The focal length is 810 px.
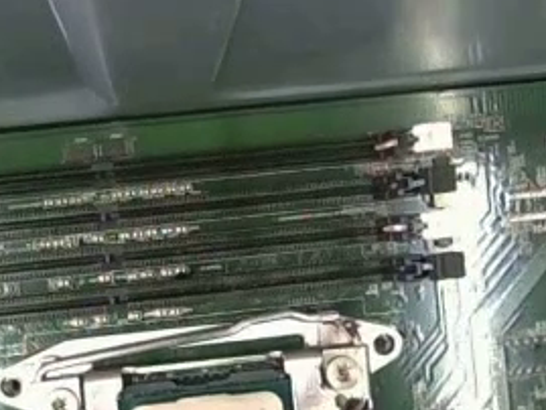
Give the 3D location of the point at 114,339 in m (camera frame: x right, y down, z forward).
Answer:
(-0.039, 0.033, 0.196)

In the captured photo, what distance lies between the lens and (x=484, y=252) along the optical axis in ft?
0.695

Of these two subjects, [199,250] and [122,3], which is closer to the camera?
[122,3]

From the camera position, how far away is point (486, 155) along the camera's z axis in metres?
0.213

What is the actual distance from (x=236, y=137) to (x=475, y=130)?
6.2cm

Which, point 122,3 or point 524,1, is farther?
point 524,1

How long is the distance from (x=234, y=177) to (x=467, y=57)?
61mm

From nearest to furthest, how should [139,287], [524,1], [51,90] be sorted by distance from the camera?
1. [524,1]
2. [51,90]
3. [139,287]

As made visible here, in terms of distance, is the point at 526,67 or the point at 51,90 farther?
the point at 526,67

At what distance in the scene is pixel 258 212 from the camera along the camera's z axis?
20.2 cm

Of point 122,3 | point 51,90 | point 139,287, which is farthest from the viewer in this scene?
point 139,287

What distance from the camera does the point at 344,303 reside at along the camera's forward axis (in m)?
0.206

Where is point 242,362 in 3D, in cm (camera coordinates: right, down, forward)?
(-0.8, 3.9, 19.7)

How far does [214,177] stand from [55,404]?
0.068 metres

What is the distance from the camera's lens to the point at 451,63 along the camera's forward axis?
0.184 meters

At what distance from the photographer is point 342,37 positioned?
0.498 feet

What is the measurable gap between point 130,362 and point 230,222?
42 millimetres

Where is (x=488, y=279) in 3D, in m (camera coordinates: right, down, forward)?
(0.055, 0.019, 0.212)

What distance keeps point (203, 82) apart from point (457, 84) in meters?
0.069

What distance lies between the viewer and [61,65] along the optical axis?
0.505ft

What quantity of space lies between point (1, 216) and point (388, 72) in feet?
0.324

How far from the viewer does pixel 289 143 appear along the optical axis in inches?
8.05

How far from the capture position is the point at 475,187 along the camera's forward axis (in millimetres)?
212
